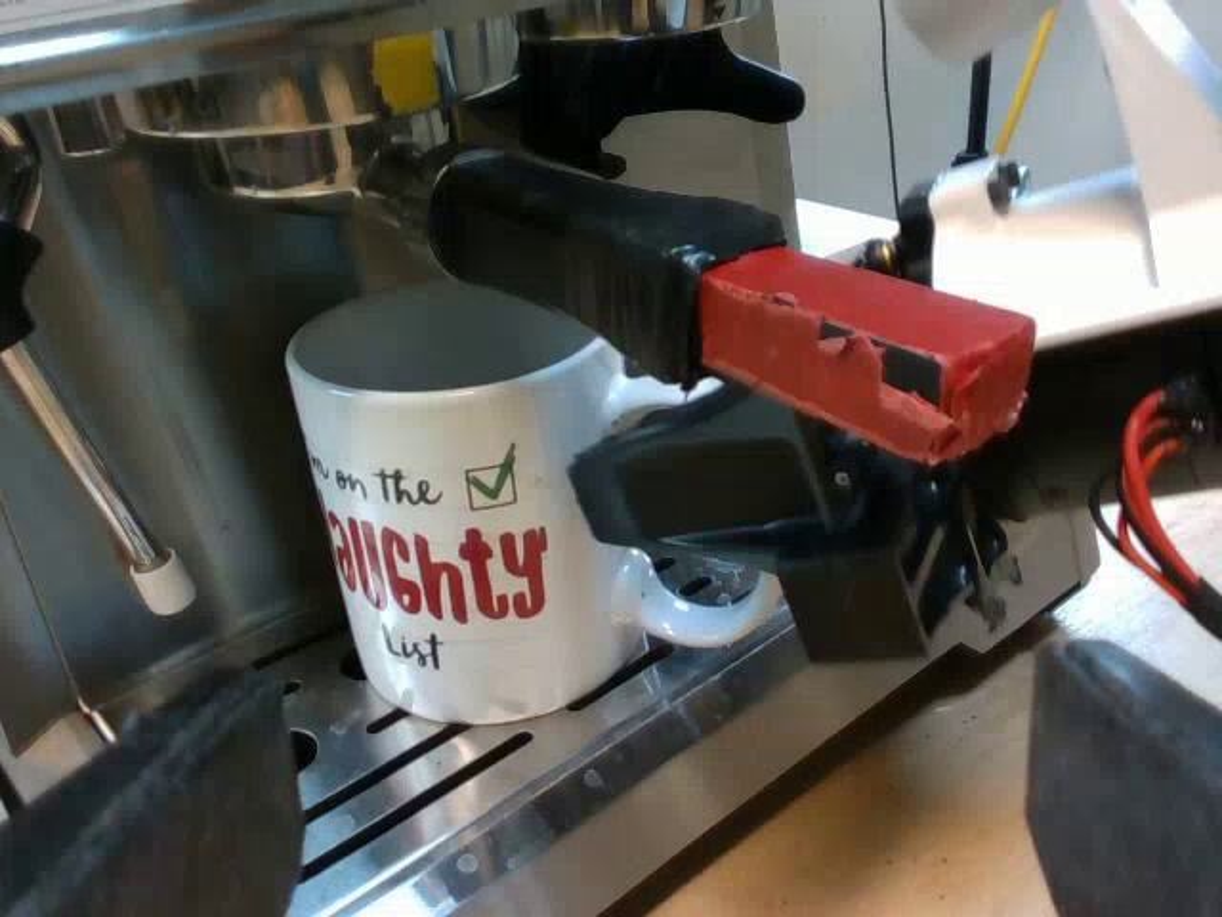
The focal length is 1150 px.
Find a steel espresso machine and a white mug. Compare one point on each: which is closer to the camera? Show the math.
Steel espresso machine: at (226, 170), depth ≈ 24.0 cm
White mug: at (451, 400), depth ≈ 26.4 cm
Comparison: 24.0 < 26.4
Answer: steel espresso machine
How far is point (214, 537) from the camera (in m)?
0.326
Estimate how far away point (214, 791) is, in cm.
10.0
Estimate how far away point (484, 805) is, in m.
0.276
